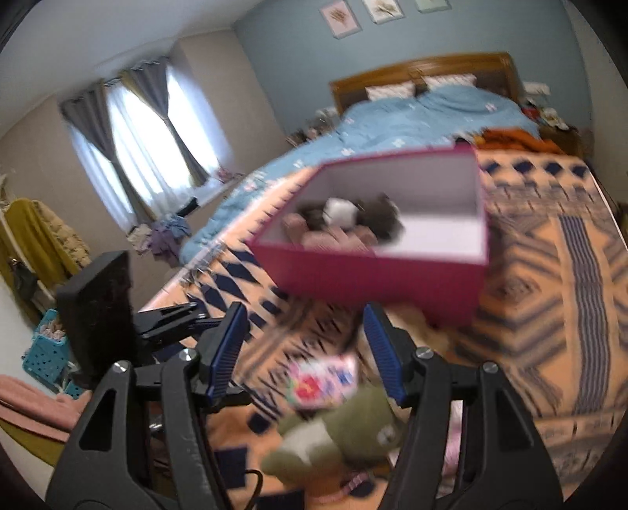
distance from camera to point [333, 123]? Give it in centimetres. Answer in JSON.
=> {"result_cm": 235.7}
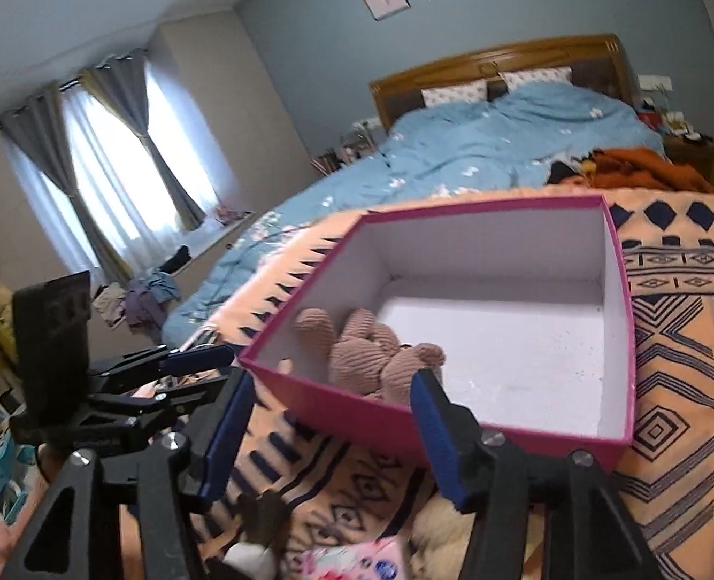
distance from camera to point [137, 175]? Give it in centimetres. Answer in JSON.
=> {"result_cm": 201.3}
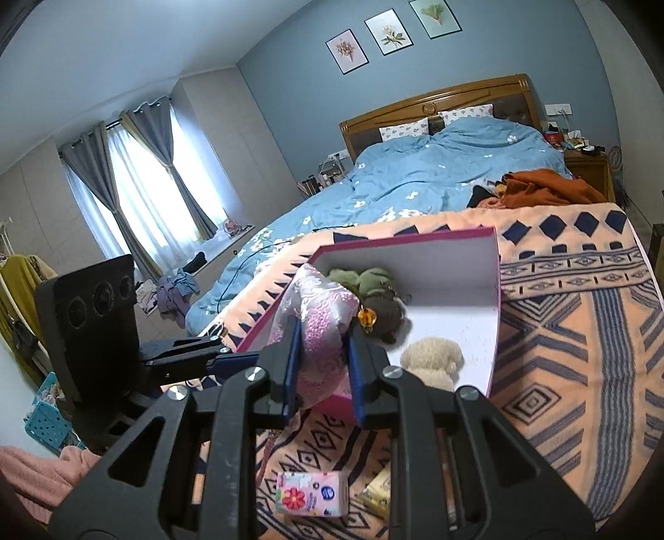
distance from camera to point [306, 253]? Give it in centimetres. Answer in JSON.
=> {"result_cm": 70.7}
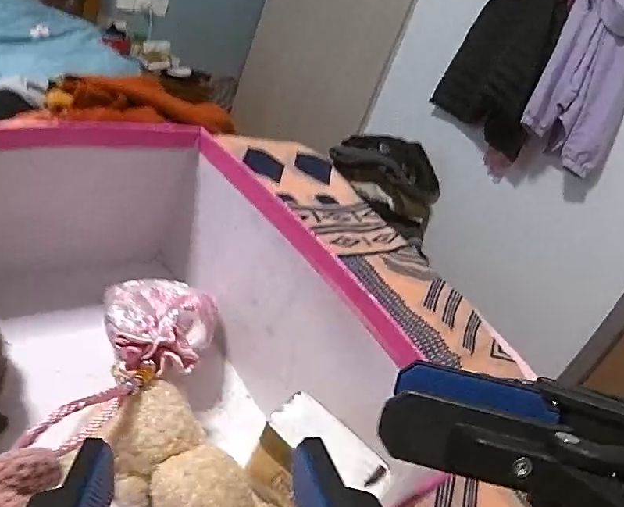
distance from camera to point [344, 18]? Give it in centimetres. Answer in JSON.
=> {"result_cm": 188.9}
